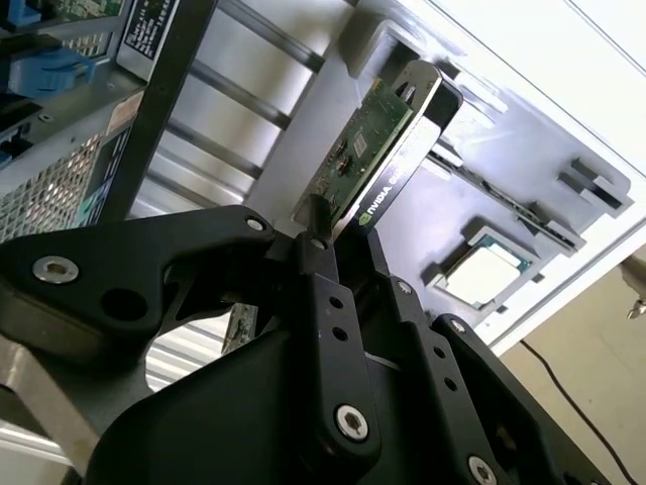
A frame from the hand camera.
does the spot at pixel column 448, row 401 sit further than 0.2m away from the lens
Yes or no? No
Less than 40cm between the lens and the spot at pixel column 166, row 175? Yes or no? Yes
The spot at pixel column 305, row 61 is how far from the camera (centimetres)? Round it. 23cm
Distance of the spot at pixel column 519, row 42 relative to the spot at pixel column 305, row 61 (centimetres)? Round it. 12cm
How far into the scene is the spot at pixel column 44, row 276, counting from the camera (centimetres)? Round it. 6cm
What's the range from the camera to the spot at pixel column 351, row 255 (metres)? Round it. 0.14m
